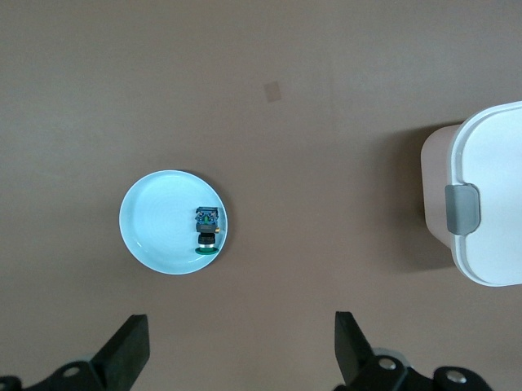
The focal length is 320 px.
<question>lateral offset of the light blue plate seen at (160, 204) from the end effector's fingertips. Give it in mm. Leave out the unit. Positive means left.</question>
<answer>+169</answer>
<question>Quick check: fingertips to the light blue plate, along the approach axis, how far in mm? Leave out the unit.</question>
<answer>385</answer>
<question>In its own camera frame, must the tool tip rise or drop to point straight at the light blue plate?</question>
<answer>up</answer>
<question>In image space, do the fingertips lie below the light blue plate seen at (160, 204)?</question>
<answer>yes</answer>
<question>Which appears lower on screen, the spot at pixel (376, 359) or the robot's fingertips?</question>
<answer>the spot at pixel (376, 359)</answer>
